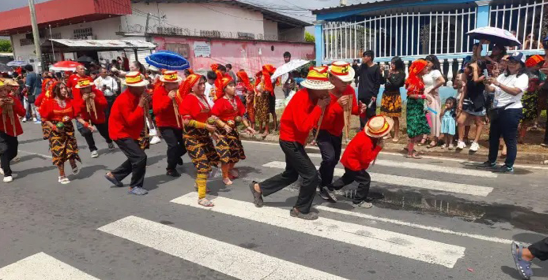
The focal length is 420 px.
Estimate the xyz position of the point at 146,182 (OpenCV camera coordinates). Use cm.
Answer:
(-209, 70, 692)

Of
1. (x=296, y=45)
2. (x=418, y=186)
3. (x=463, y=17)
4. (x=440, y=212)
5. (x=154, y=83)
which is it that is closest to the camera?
(x=440, y=212)

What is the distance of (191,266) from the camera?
12.7 feet

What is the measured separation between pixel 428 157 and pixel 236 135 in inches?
150

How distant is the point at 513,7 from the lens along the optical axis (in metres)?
11.0

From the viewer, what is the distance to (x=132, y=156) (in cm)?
612

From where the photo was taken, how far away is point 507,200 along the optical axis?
534 cm

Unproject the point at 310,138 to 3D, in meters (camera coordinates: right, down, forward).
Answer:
(0.82, -0.04, 9.38)

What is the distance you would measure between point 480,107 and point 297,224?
4.89 m

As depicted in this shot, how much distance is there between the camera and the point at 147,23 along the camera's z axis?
85.0 feet

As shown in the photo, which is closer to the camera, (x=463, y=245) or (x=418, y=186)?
(x=463, y=245)

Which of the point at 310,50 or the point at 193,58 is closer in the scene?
the point at 193,58

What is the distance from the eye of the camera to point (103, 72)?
464 inches

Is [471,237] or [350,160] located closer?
[471,237]

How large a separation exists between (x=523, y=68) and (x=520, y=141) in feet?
8.37

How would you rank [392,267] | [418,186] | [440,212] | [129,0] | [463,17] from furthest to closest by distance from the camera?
[129,0] > [463,17] > [418,186] > [440,212] > [392,267]

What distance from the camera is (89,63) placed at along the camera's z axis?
1914 cm

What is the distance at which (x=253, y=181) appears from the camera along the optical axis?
6.09m

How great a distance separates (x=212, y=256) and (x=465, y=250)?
241 centimetres

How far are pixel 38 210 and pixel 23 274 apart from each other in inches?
80.8

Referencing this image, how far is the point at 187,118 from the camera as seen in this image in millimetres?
5668

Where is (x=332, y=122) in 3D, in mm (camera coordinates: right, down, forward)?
(753, -233, 5457)

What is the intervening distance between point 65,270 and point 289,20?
115 feet
